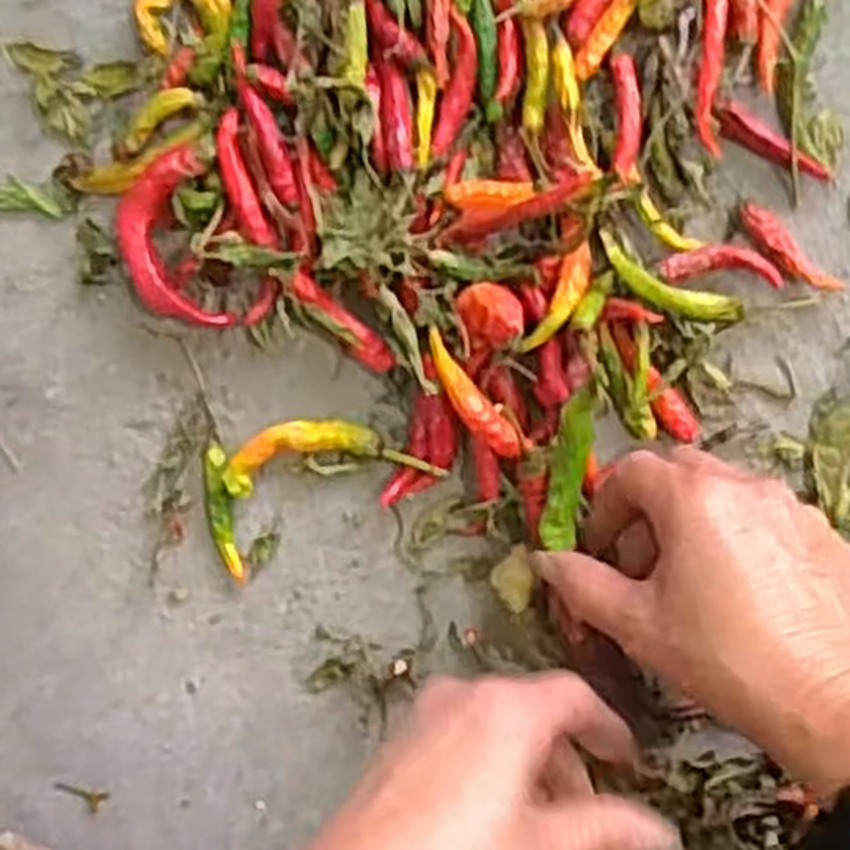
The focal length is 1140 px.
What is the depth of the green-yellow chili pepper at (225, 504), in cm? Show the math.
Opposite edges: (210, 442), (234, 581)
True size ≈ 6.4 cm
Apparent size = √((234 - 210)² + (581 - 442)²) = 141 px
Depth = focal length · true size / apparent size = 1140 · 6.4 / 141 = 51.7 cm
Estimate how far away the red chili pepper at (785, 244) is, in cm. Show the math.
Opposite edges: (740, 204), (829, 292)
True size ≈ 5.3 cm
Apparent size = √((829 - 740)² + (292 - 204)²) = 125 px
Depth = focal length · true size / apparent size = 1140 · 5.3 / 125 = 48.3 cm
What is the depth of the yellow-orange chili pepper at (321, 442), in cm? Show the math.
Opposite edges: (229, 492), (446, 471)
True size ≈ 9.8 cm
Apparent size = √((446 - 229)² + (492 - 471)²) = 218 px
Depth = focal length · true size / apparent size = 1140 · 9.8 / 218 = 51.2 cm
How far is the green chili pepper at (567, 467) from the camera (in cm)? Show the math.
Opposite edges: (584, 385), (555, 551)
True size ≈ 6.8 cm
Apparent size = √((584 - 555)² + (551 - 385)²) = 169 px
Depth = focal length · true size / apparent size = 1140 · 6.8 / 169 = 45.9 cm
